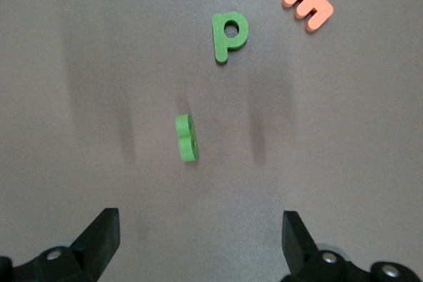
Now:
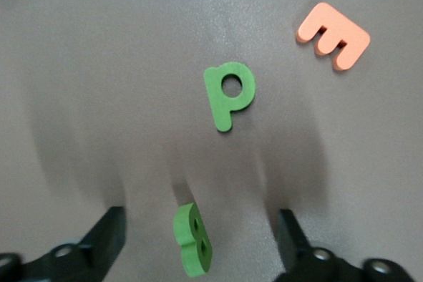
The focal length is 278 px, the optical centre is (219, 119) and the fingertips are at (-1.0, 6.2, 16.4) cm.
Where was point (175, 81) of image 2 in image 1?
[189, 22]
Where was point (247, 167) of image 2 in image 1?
[234, 94]
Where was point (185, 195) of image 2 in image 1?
[185, 107]
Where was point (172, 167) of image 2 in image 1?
[177, 86]
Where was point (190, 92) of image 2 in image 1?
[199, 32]
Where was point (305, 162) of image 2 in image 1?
[279, 96]
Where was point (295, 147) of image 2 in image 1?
[273, 83]
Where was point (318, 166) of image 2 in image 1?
[288, 100]
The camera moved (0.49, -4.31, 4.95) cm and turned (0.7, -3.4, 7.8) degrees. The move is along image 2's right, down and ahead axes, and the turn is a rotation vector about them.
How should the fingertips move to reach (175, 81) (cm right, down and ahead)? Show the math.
Match in image 1: (189, 22)
Lens distortion: small
With the camera's turn undone = (189, 22) rotated by (-0.7, 3.4, -7.8) degrees = (193, 30)
Parallax in y = 30 − 81 = -51 px
Pixels from centre = 30 − 119 = -89 px
Depth = (focal length × move down − pixels from centre × move ahead) ÷ parallax = (278 × (-4.31) − (-89) × 4.95) ÷ (-51) = (-1198.18 − (-440.55)) ÷ (-51) = -757.63 ÷ (-51) = 14.9 cm
Right of the camera = (x − centre x) × depth ÷ focal length = (175 − 219) × 14.9 ÷ 278 = -2.4 cm
Down from the camera = (y − centre y) × depth ÷ focal length = (81 − 119) × 14.9 ÷ 278 = -2.0 cm
Offset = (right, down, depth) − fingertips = (-2.4, -2.0, 14.9) − (-1.0, 6.2, 16.4) = (-1.4, -8.2, -1.5) cm
Is that point where the fingertips would close? no
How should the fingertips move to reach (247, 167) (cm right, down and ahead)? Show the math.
Match in image 1: (234, 94)
Lens distortion: small
With the camera's turn undone = (234, 94) rotated by (-0.7, 3.4, -7.8) degrees = (247, 94)
Parallax in y = 94 − 167 = -73 px
Pixels from centre = 94 − 119 = -25 px
Depth = (focal length × move down − pixels from centre × move ahead) ÷ parallax = (278 × (-4.31) − (-25) × 4.95) ÷ (-73) = (-1198.18 − (-123.75)) ÷ (-73) = -1074.43 ÷ (-73) = 14.7 cm
Right of the camera = (x − centre x) × depth ÷ focal length = (247 − 219) × 14.7 ÷ 278 = 1.5 cm
Down from the camera = (y − centre y) × depth ÷ focal length = (167 − 119) × 14.7 ÷ 278 = 2.5 cm
Offset = (right, down, depth) − fingertips = (1.5, 2.5, 14.7) − (-1.0, 6.2, 16.4) = (2.5, -3.7, -1.7) cm
Is that point where the fingertips would close? no
